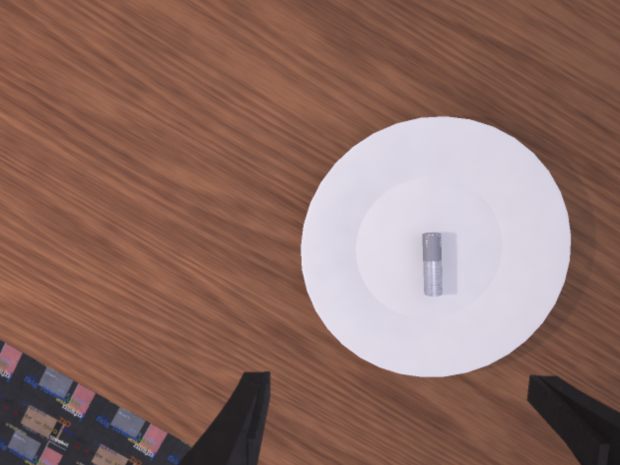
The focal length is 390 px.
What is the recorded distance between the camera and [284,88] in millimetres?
311

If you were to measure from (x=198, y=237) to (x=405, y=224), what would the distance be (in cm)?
17.3

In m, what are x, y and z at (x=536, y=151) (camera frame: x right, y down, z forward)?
(0.178, -0.064, 0.309)

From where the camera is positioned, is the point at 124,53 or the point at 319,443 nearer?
the point at 124,53

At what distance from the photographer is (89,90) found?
32.0 centimetres

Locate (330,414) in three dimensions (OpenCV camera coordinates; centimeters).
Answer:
(1.9, 16.4, 35.3)

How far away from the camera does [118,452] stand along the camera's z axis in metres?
1.345

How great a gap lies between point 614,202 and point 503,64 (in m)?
0.141

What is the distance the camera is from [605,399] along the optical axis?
1.107 ft

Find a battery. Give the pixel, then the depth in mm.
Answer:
(432, 264), 309 mm

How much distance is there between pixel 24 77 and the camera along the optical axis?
0.321 metres

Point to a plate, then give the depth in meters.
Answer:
[481,246], 0.319 meters

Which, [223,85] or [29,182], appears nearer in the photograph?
[223,85]

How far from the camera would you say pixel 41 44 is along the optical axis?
0.316 meters

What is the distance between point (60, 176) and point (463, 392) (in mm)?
393

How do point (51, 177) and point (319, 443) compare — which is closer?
point (51, 177)

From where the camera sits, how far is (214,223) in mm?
331

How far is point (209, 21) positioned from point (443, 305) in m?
0.296

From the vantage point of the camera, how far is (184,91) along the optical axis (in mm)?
316
